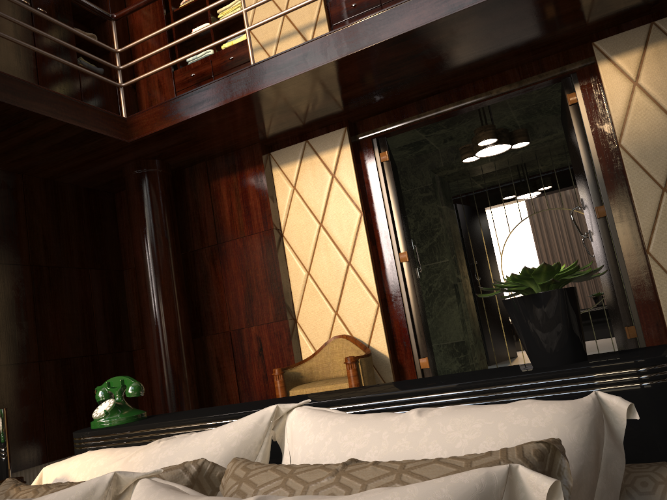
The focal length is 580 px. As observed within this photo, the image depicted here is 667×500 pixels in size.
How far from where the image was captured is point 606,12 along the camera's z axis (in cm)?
298

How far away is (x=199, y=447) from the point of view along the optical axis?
1.09 meters

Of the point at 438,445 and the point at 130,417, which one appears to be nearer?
the point at 438,445

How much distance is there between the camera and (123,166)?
3943 mm

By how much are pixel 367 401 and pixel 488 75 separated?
9.22 feet

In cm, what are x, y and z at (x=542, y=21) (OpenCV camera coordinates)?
(107, -117, 296)

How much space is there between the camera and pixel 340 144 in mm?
3774

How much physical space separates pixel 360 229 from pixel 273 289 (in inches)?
27.4

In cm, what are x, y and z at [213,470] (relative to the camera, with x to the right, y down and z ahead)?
(-19, 36, 94)

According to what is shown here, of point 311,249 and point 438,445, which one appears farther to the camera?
point 311,249

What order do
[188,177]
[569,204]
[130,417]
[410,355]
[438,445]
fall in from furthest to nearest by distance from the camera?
[569,204], [188,177], [410,355], [130,417], [438,445]

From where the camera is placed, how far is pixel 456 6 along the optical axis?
2732 mm

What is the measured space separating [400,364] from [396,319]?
0.28 meters

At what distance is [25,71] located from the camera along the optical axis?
3742mm

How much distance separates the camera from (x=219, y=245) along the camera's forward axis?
13.2 ft

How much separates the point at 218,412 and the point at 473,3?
7.25ft

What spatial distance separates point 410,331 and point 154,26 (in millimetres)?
3145

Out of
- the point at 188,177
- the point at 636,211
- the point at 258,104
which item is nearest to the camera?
the point at 636,211

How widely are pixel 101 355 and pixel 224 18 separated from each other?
7.85 ft

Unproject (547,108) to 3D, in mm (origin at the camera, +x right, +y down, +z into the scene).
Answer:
(1685, -1116, 4548)

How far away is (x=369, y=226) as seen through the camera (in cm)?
373

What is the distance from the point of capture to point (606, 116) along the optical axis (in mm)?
3222

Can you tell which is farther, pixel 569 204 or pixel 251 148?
pixel 569 204
